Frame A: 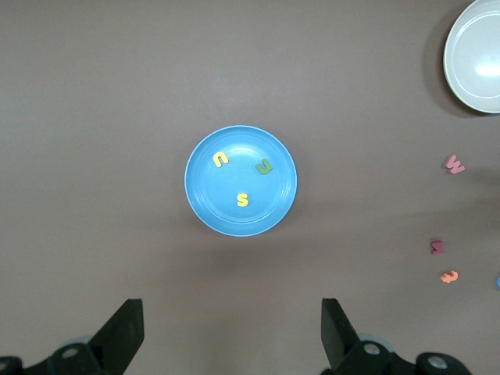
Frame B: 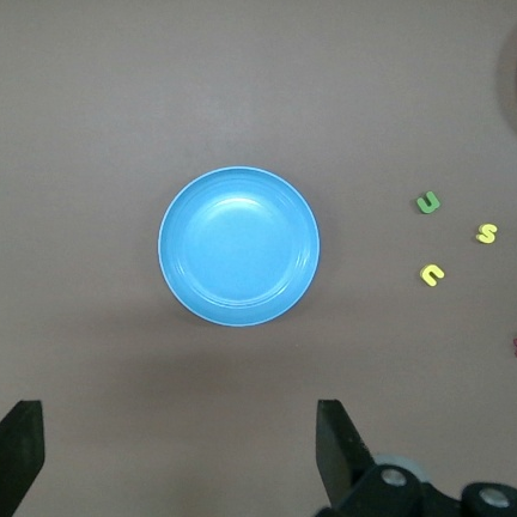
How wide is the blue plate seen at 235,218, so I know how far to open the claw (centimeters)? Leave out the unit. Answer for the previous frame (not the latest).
19.7
